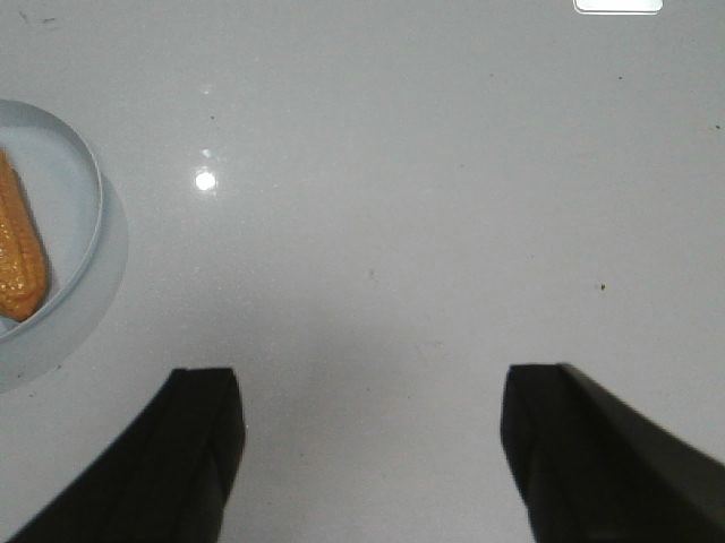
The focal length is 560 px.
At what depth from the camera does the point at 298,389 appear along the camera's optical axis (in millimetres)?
338

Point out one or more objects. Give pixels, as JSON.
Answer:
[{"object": "corn", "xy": [17, 255]}]

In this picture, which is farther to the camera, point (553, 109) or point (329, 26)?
point (329, 26)

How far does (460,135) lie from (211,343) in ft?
0.745

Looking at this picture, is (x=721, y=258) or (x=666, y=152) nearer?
(x=721, y=258)

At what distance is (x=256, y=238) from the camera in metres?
0.374

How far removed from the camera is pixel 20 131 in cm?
40.3

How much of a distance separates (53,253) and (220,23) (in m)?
0.217

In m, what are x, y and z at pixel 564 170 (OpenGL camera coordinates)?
(0.146, 0.063, -0.397)

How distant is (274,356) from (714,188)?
1.061 feet

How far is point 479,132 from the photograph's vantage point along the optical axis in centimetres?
40.8

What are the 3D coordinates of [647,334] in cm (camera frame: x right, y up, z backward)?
(18.2, -4.8, -35.4)

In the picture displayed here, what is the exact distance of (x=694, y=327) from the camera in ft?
1.168

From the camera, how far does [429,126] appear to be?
41.0cm

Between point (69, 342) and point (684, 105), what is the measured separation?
45.9 cm

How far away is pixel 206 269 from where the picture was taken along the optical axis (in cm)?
36.6

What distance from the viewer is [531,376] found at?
10.5cm
